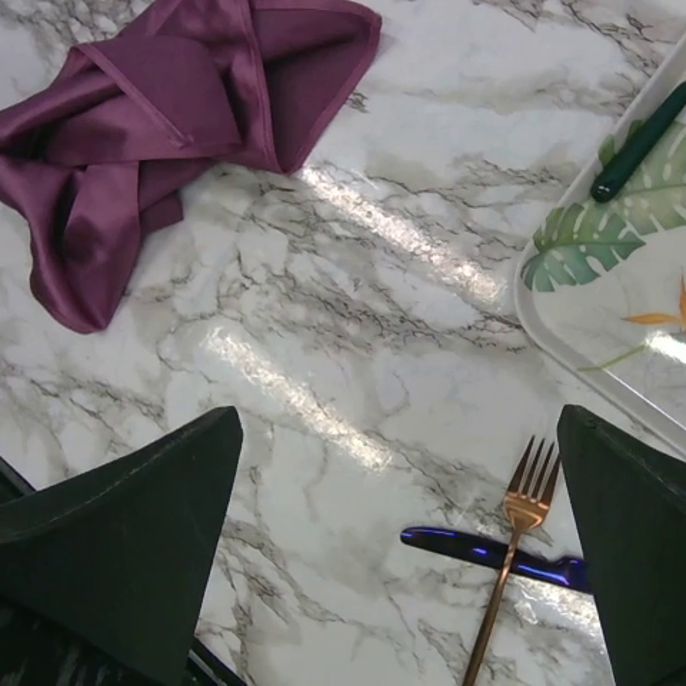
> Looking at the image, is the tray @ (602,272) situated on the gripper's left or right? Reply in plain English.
I'd say right.
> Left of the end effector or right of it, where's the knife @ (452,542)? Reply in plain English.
It's right for the knife @ (452,542).
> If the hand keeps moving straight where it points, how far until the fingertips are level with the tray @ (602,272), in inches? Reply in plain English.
About 6.7 inches along the axis.
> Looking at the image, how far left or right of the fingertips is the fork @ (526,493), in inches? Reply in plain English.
For the fork @ (526,493): 2.8 inches to the right.
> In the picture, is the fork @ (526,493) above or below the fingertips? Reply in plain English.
The fork @ (526,493) appears below the fingertips in the picture.
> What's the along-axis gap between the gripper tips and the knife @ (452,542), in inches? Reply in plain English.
Something like 2.0 inches.
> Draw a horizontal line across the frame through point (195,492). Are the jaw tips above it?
Yes.
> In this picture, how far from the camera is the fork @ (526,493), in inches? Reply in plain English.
The fork @ (526,493) sits about 13.5 inches away.
